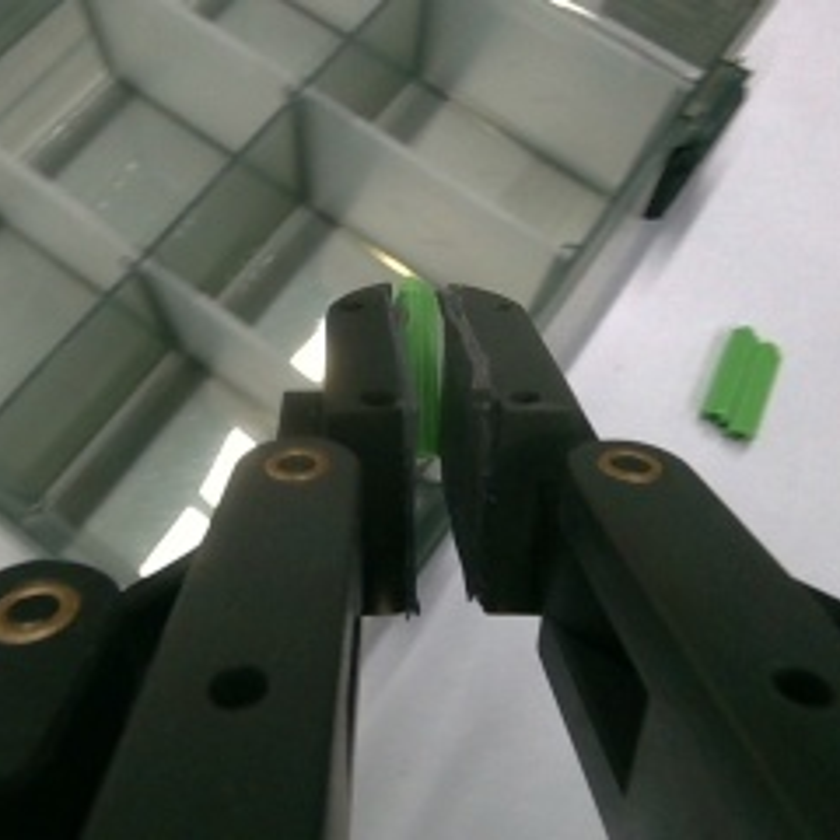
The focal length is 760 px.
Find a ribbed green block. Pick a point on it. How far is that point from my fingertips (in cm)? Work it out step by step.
Where the fingertips would meet: pixel (408, 387), depth ≈ 10.8 cm
Ribbed green block: pixel (740, 379), depth ≈ 17.5 cm
Ahead = object depth - fingertip depth = 17.5 - 10.8 = 6.7 cm
Right of the fingertips ≈ 8.0 cm
Down from the fingertips ≈ -0.5 cm
Total distance = √(ahead² + right² + down²) = √(6.7² + 8.0² + (-0.5)²) = 10.4 cm
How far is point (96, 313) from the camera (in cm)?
13.4
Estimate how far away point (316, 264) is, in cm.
18.3
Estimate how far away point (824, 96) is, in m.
0.21
